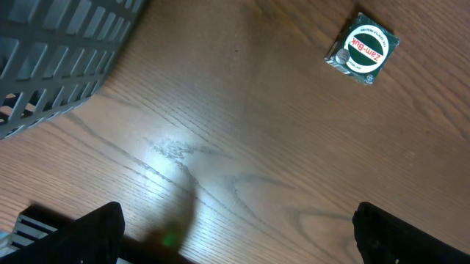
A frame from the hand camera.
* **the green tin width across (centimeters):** 7
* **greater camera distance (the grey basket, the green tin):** green tin
